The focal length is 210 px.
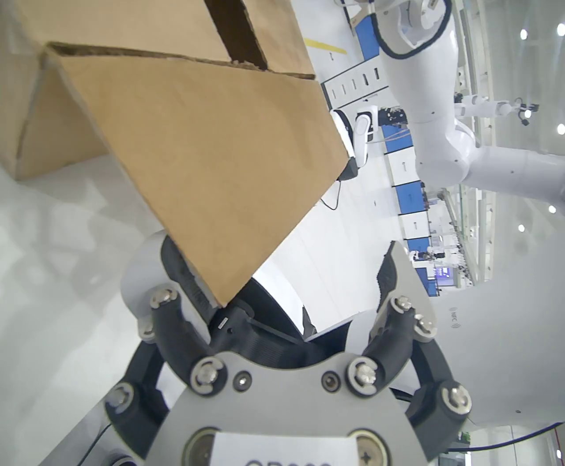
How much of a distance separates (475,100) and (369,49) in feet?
14.060

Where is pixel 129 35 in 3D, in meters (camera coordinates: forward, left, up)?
(0.091, 0.075, 0.094)

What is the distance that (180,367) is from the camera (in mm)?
62

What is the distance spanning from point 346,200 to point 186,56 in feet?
9.716

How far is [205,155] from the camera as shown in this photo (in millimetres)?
119

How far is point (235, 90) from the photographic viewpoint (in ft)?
0.485

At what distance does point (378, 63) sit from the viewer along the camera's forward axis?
8.111 feet

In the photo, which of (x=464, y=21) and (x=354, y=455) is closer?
(x=354, y=455)

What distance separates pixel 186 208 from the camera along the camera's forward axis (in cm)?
10.5

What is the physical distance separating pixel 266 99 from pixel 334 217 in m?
2.409

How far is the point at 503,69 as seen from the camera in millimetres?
3931

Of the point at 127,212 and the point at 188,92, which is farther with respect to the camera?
the point at 127,212

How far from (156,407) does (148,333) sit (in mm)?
25

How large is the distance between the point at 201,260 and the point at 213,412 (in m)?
0.067

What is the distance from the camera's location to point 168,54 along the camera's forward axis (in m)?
0.108

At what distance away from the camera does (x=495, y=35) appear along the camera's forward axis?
3711 millimetres

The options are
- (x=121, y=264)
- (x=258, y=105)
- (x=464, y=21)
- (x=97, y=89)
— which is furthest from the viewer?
(x=464, y=21)

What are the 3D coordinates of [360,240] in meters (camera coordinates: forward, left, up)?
(3.113, -1.096, -0.107)

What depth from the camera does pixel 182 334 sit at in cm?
6.8

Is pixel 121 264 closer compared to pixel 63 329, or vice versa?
pixel 63 329

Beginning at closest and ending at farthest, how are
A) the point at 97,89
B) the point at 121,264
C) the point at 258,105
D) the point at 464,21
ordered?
the point at 97,89, the point at 258,105, the point at 121,264, the point at 464,21

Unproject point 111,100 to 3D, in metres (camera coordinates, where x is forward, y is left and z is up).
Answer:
(0.082, 0.073, 0.055)

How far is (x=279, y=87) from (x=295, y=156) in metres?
0.070
